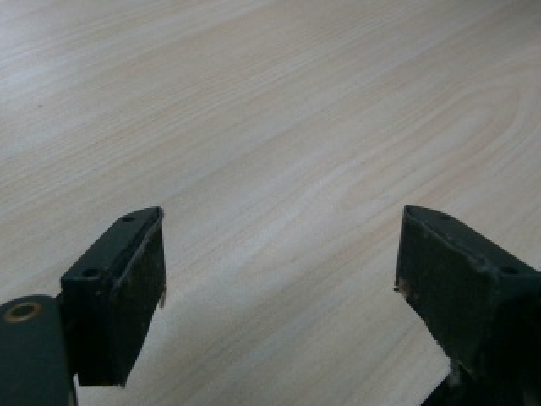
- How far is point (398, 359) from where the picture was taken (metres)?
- 0.123 m
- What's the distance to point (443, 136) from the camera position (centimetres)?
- 17.7 cm
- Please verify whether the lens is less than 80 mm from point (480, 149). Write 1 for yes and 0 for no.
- 0
